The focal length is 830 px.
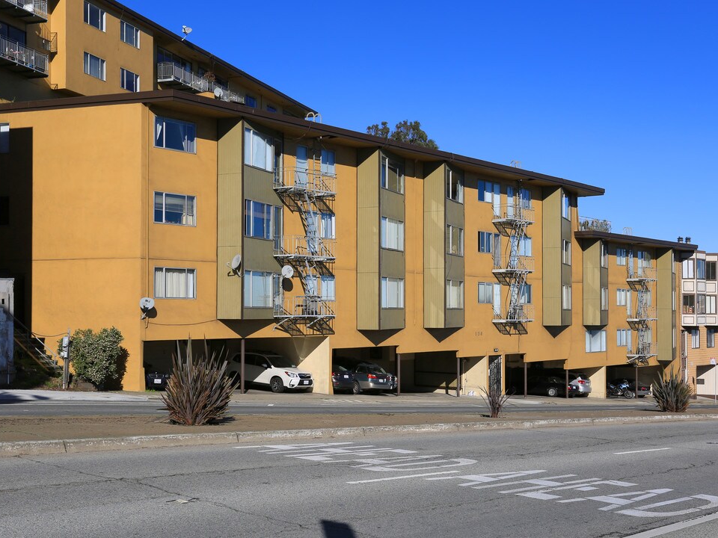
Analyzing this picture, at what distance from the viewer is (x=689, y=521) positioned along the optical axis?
9.57 metres

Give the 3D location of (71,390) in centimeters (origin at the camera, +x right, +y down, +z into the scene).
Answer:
(-1043, 441, 3006)

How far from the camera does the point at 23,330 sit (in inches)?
1350

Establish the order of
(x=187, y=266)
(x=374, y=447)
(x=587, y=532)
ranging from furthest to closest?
1. (x=187, y=266)
2. (x=374, y=447)
3. (x=587, y=532)

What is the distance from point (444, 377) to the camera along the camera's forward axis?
51.4 meters

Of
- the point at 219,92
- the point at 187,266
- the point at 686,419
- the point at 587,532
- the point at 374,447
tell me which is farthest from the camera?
the point at 219,92

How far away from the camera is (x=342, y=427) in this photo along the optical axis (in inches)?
680

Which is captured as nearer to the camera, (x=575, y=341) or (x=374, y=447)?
(x=374, y=447)

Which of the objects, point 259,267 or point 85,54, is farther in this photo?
point 85,54

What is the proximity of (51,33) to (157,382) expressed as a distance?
21.1m

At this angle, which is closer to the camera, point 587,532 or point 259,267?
point 587,532

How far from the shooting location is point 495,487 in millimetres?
11361

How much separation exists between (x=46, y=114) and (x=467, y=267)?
991 inches

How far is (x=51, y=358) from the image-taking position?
32.8 meters

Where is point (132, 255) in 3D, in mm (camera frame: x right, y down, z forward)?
(-8970, -517, 32789)

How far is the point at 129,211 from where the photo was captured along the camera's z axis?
1293 inches

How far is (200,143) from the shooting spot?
35359 millimetres

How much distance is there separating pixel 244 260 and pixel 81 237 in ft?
22.3

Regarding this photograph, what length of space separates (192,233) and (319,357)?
9.43 metres

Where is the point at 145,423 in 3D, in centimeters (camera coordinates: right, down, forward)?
(-423, 306, 1643)

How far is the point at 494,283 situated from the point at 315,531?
44.3m

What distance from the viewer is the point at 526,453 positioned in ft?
50.3

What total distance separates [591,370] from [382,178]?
28.8 metres
